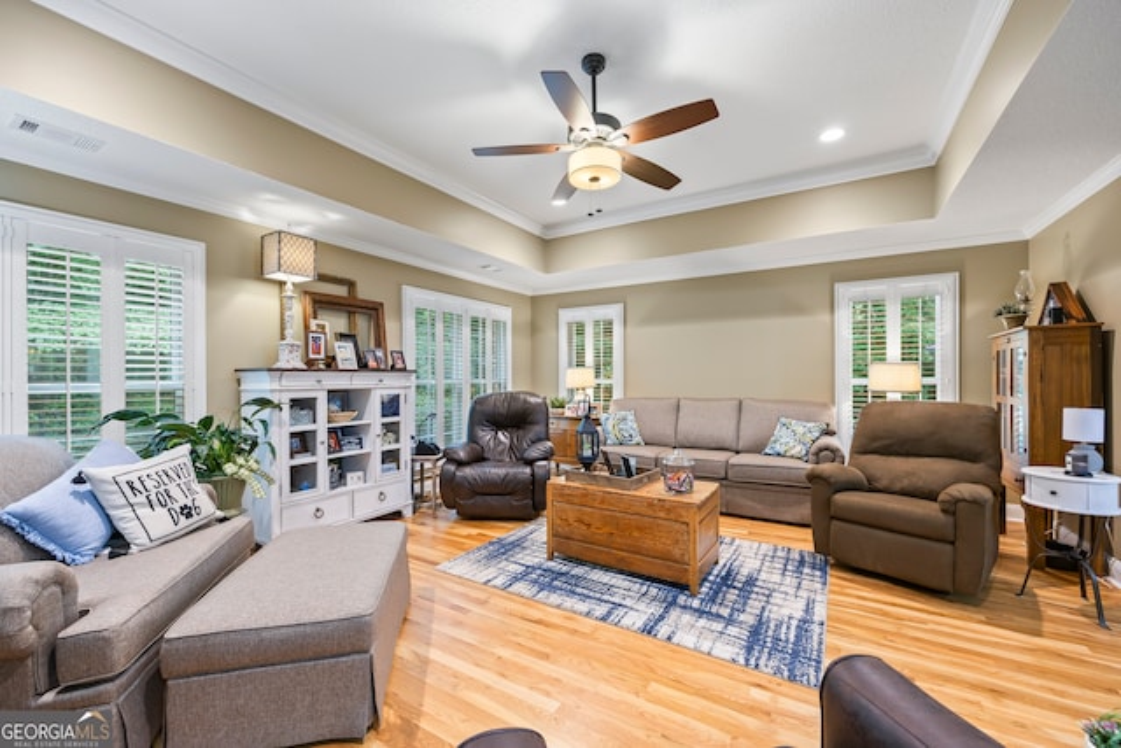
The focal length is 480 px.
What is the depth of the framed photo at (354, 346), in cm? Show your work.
Edges: (350, 333), (350, 369)
Physical span ≈ 33.2 cm
Span in pixels = 369 - 333 = 36 px
Depth = focal length · physical span / span in pixels = 480 · 33.2 / 36 = 442.7 cm
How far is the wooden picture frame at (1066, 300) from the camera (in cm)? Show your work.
Edges: (1036, 320), (1095, 320)
Physical span ≈ 39.7 cm
Span in pixels = 1095 - 1036 = 59 px
Depth = focal length · physical span / span in pixels = 480 · 39.7 / 59 = 323.0 cm
